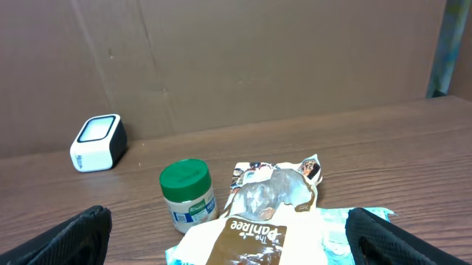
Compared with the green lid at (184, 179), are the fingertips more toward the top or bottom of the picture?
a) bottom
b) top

a) bottom

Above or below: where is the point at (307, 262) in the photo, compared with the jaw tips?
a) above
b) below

b) below

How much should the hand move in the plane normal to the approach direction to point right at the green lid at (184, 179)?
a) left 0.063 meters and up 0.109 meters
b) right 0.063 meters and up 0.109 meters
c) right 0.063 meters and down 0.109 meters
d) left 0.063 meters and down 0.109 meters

d) left 0.063 meters and down 0.109 meters

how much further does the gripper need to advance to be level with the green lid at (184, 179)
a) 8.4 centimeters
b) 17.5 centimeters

b) 17.5 centimeters

